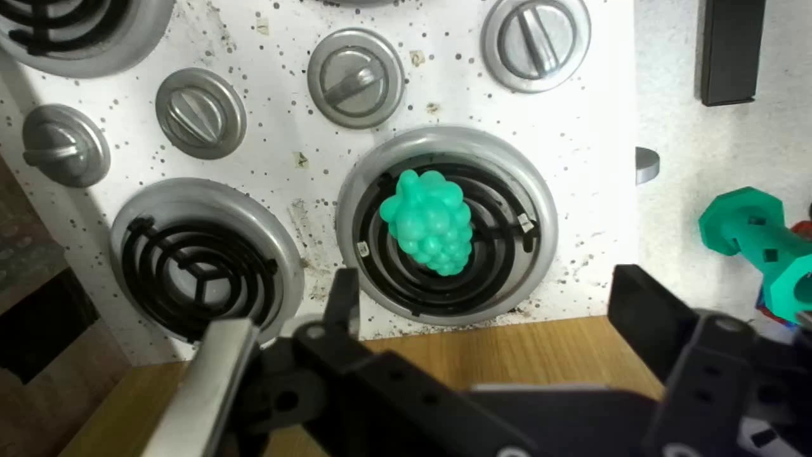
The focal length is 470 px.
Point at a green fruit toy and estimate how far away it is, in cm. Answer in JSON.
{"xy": [431, 221], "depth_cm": 22.5}
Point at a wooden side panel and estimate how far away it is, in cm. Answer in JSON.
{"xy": [520, 343], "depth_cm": 30.2}
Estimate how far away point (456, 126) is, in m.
0.262
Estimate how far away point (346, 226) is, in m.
0.286
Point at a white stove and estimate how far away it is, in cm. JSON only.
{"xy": [273, 146], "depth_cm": 28.1}
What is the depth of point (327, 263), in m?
0.315
